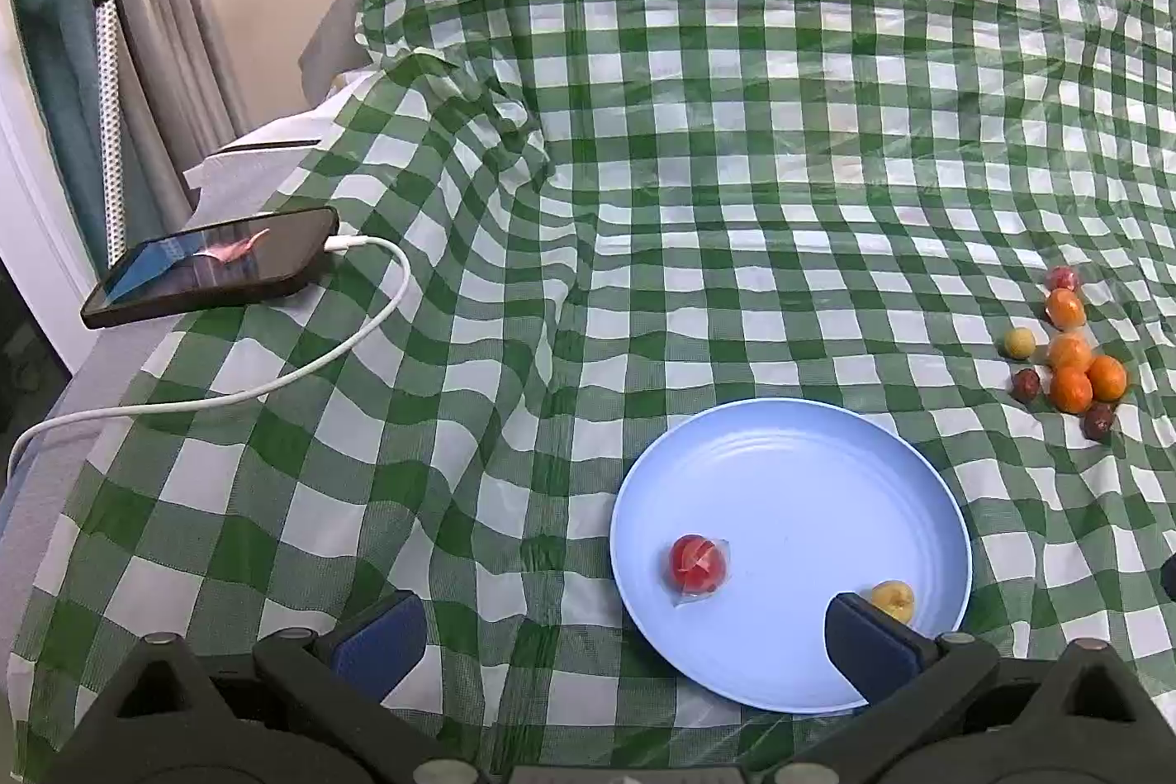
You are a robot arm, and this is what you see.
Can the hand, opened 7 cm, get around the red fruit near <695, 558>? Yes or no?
Yes.
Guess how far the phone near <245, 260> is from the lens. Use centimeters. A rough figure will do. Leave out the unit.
27
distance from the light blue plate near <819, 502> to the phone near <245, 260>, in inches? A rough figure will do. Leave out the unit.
14
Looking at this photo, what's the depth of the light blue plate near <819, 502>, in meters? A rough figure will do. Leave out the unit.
0.35
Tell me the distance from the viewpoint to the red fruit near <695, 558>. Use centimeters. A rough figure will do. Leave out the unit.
31
